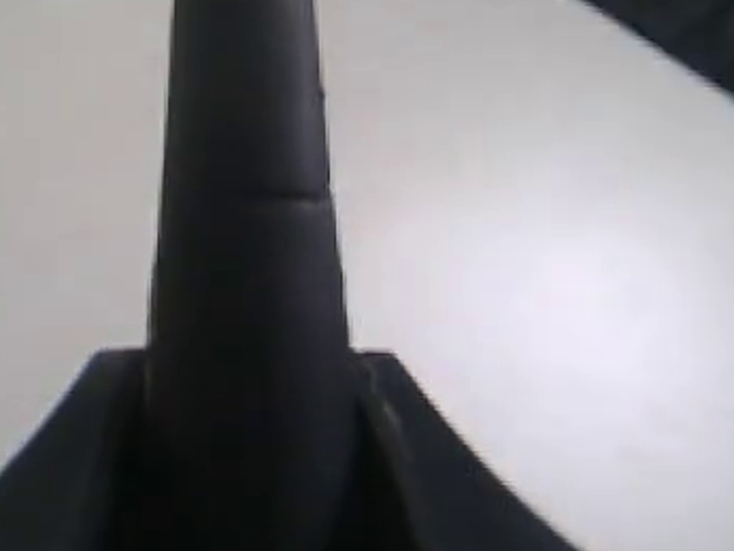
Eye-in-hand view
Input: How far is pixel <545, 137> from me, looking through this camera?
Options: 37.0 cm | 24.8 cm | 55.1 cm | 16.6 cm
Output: 55.1 cm
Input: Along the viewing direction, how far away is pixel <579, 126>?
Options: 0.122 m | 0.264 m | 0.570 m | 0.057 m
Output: 0.570 m
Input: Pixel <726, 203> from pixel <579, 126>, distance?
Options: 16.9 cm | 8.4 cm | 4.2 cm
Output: 8.4 cm
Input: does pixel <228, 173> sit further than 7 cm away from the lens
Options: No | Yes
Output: Yes
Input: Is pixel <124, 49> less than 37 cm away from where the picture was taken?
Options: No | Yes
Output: No
